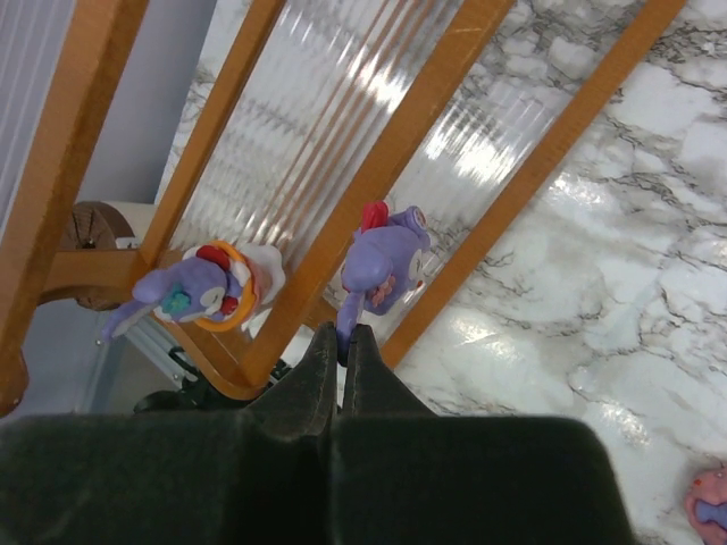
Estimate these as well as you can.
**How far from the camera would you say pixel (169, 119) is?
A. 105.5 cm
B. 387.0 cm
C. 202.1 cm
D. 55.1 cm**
D. 55.1 cm

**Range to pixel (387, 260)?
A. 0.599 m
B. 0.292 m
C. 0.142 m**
C. 0.142 m

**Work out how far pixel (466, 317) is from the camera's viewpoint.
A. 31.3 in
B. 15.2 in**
B. 15.2 in

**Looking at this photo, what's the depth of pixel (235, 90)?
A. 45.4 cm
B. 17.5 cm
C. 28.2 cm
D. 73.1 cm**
C. 28.2 cm

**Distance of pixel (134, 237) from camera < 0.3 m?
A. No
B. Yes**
A. No

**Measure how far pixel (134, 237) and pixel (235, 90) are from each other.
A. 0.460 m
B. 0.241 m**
B. 0.241 m

